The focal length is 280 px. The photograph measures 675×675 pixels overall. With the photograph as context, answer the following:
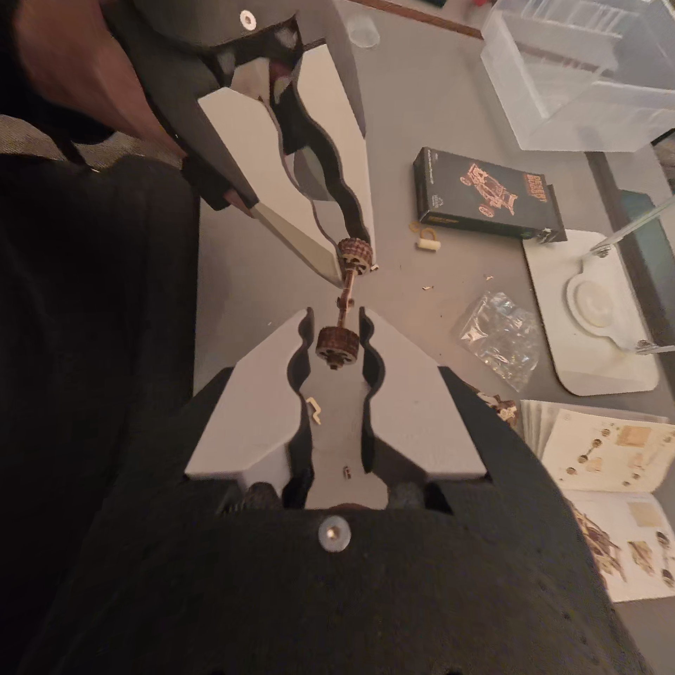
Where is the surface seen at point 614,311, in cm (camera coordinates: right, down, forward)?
(36.1, -3.4, 37.0)

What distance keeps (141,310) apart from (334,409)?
0.610 ft

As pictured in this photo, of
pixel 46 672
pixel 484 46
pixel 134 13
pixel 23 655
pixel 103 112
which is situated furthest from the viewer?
pixel 484 46

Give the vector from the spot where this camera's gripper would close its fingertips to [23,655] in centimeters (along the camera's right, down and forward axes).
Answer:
(-19.6, 21.3, 2.4)

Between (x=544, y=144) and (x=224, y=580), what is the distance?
0.598 meters

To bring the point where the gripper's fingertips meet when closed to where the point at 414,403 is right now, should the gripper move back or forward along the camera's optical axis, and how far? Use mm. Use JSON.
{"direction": "back", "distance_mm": 72}

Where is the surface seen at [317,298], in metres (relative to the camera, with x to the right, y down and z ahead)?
(-0.020, -0.039, 0.284)

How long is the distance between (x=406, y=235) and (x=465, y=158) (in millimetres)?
132

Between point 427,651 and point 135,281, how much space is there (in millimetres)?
291

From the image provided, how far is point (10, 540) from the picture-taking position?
0.546 feet

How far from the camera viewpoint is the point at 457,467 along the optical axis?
0.064 m

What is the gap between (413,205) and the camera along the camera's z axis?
1.134 feet

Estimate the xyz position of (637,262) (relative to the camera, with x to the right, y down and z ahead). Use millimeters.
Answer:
(451, -113, 425)

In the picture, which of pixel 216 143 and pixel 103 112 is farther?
pixel 103 112

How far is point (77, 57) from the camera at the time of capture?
141 millimetres

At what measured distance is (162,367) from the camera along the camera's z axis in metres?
0.233

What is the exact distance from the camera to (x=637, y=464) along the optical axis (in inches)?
11.66

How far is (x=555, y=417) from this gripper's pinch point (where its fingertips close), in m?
0.276

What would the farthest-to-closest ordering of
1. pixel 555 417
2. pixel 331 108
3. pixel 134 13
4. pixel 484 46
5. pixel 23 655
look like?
1. pixel 484 46
2. pixel 555 417
3. pixel 23 655
4. pixel 331 108
5. pixel 134 13

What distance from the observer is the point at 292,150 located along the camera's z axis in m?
0.163

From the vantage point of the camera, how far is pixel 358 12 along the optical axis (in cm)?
41.2

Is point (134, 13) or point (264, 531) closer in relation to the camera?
point (264, 531)

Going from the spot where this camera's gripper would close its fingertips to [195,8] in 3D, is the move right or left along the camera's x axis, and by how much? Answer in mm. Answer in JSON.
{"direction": "left", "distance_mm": 52}

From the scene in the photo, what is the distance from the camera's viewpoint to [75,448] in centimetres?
19.4

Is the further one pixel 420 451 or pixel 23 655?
pixel 23 655

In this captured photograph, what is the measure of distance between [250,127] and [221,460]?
0.130 metres

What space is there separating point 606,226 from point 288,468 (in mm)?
586
